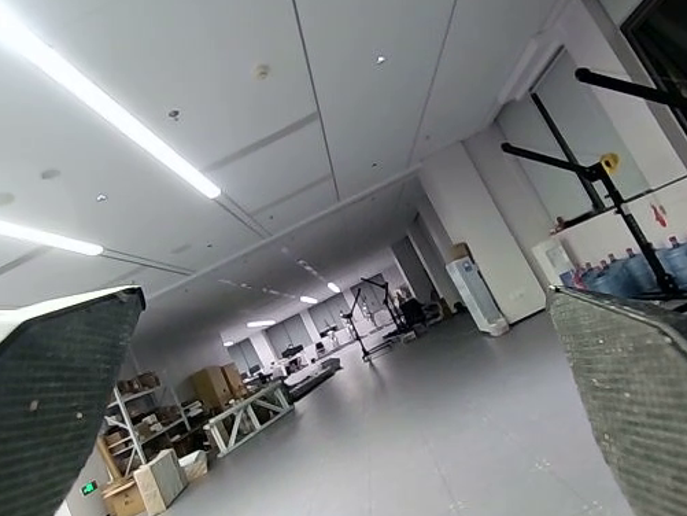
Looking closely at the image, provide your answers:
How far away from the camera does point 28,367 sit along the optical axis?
0.067 meters

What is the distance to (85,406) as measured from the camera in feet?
0.268

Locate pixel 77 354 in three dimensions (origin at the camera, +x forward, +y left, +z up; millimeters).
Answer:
(78, 49, -18)

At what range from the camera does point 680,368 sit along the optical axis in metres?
0.059

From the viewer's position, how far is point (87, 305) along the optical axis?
0.263ft

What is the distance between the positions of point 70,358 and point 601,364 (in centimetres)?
9.9

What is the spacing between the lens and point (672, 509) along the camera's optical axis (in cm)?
6.2

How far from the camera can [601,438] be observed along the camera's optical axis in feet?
0.268

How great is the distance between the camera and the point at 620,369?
2.87 inches

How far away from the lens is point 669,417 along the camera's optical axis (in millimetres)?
62

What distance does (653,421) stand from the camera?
0.215 feet

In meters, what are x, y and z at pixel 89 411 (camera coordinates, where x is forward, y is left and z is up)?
(0.083, 0.050, -0.030)

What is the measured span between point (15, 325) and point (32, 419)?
0.63 inches

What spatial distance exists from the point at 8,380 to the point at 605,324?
0.100 m

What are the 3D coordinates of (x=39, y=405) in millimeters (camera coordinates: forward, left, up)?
(70, 51, -25)
